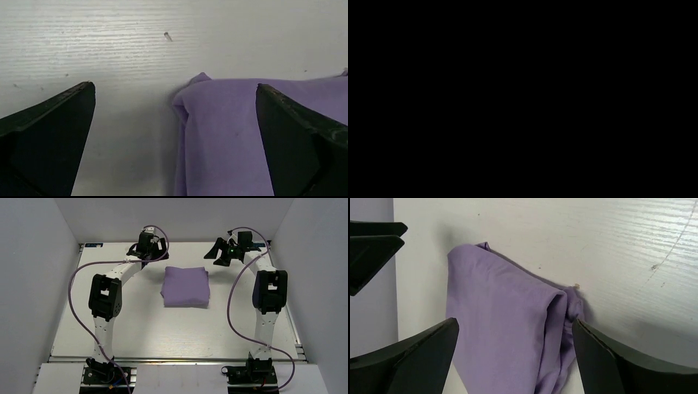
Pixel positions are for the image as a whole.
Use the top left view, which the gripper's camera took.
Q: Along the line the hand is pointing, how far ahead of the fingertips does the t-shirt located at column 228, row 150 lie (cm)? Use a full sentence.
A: The axial distance from the jaws to the t-shirt located at column 228, row 150 is 0.8 cm.
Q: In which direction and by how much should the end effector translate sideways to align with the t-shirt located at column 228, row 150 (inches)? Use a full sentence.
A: The left-right offset of the t-shirt located at column 228, row 150 with respect to the end effector is 1.6 in to the right.
